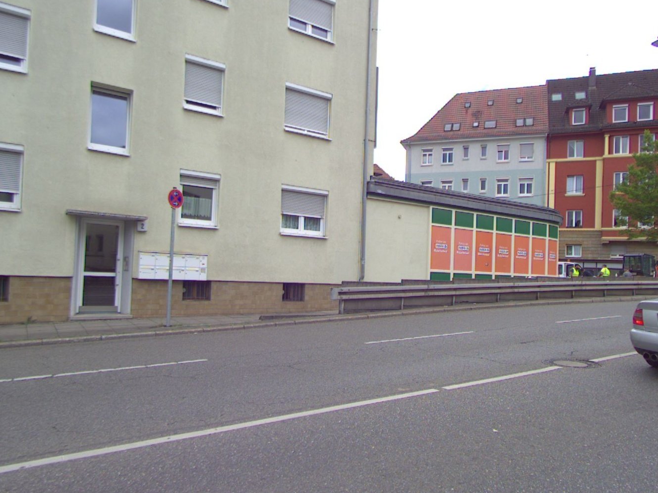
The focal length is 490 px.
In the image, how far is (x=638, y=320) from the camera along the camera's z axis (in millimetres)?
6409

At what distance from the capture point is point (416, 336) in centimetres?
929

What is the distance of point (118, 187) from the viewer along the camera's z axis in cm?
1165

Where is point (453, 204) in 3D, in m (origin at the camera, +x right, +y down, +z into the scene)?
(4.60, -1.49, 18.09)

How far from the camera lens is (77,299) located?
37.7ft

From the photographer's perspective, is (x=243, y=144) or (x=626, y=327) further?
(x=243, y=144)

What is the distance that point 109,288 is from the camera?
1338 centimetres

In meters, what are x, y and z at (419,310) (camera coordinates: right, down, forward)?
(2.58, 1.75, 13.96)

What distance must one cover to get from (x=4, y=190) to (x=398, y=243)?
37.1 feet

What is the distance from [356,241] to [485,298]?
186 inches

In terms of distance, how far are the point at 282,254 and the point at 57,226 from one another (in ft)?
18.9

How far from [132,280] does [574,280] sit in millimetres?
15881

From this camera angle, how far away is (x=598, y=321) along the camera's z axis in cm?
1144

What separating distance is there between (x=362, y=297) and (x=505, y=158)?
41657 millimetres

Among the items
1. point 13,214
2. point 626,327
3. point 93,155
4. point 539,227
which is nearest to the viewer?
point 626,327

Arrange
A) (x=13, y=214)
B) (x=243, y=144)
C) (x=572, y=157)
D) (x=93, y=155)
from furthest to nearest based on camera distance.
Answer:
(x=572, y=157) → (x=243, y=144) → (x=93, y=155) → (x=13, y=214)

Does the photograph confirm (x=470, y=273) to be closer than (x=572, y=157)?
Yes

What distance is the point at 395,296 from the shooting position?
46.5 feet

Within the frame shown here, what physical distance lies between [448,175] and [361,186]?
38.6 meters

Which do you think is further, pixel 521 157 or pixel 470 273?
pixel 521 157

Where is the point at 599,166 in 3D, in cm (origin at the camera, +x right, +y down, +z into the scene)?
(2580, -737, 4724)

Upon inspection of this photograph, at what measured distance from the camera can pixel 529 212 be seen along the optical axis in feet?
67.5

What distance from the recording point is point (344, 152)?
15.4 metres
